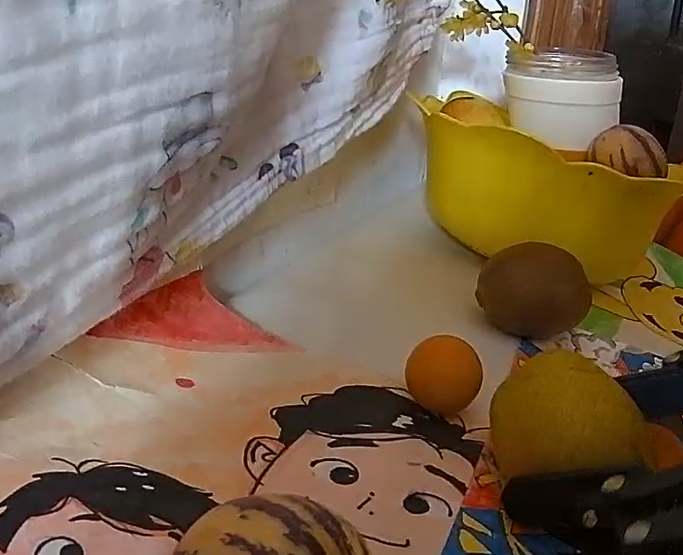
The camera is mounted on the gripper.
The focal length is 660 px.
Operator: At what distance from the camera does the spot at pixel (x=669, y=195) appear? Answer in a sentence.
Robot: The camera is separated from the spot at pixel (x=669, y=195) by 38.3 centimeters.
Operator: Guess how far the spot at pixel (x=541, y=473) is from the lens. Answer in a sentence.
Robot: The z-distance from the camera to the spot at pixel (x=541, y=473) is 20.1 centimeters.
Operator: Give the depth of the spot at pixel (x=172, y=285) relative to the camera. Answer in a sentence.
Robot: In this image, the depth of the spot at pixel (x=172, y=285) is roughly 29.0 centimeters.
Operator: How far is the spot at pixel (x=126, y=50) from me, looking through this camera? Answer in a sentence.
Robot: The camera is separated from the spot at pixel (x=126, y=50) by 15.5 centimeters.
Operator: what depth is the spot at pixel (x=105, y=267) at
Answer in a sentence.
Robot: The camera is separated from the spot at pixel (x=105, y=267) by 18.7 centimeters.
